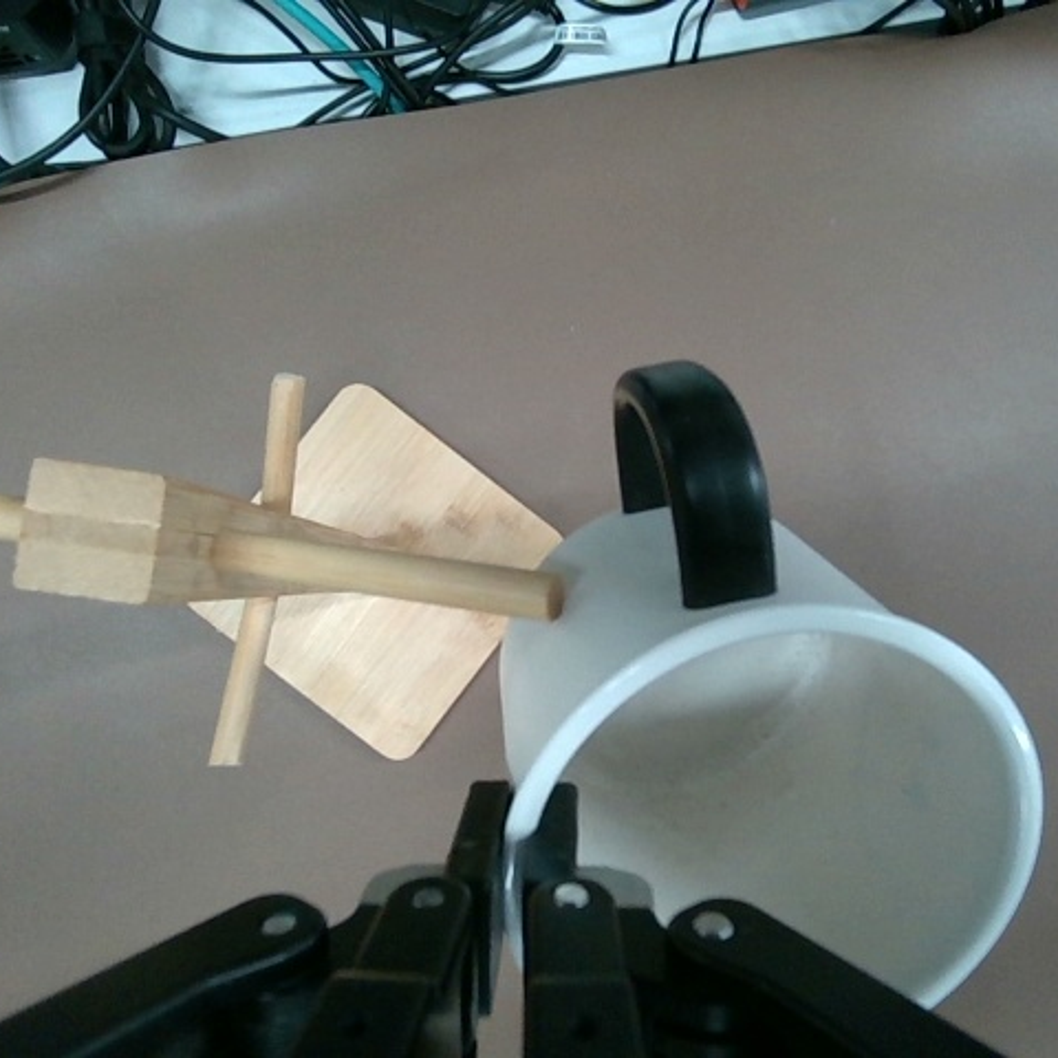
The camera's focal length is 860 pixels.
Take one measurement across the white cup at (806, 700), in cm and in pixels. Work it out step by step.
True span ≈ 9.8 cm
Opposite edges: (566, 591), (1042, 807)
Span in the image = √((1042 − 566)² + (807 − 591)²) = 523 px
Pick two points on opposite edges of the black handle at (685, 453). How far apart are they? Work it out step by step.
True span ≈ 4.4 cm
Opposite edges: (667, 362), (716, 604)
Span in the image = √((716 − 667)² + (604 − 362)²) = 247 px
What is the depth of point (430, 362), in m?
0.50
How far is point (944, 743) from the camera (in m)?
0.17
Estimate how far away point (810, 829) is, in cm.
20.3
